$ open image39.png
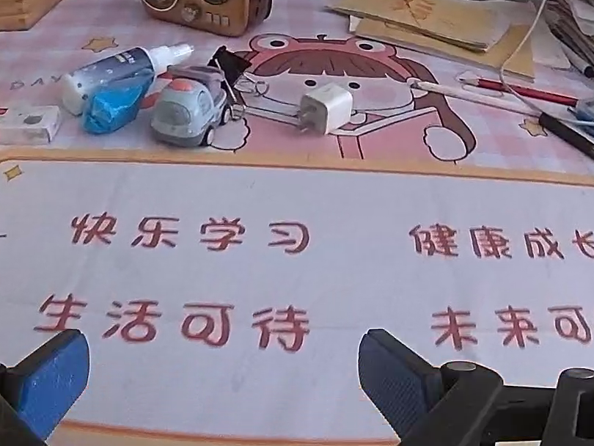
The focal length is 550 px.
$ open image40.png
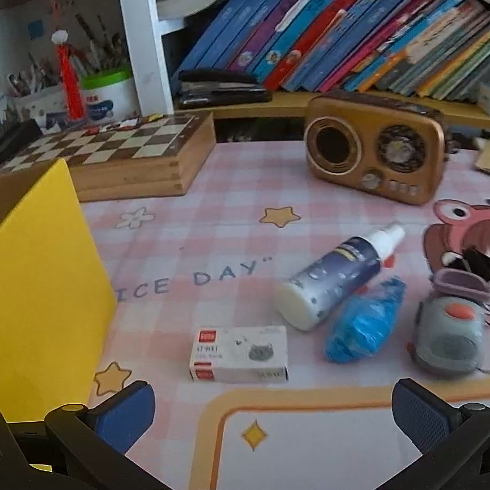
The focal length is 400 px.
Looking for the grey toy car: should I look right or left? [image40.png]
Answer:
Right.
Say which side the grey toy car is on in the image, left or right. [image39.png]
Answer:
Left.
